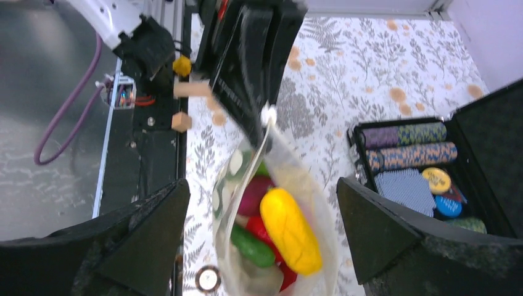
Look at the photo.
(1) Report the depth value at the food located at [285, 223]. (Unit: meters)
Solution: 0.303 meters.
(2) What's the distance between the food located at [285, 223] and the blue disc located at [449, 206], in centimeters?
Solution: 36.4 centimeters.
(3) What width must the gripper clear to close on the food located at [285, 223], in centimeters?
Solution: 4.6 centimeters.
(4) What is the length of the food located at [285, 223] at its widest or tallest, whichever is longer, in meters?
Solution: 0.105 meters.
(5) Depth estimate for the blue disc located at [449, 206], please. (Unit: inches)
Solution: 19.1 inches.
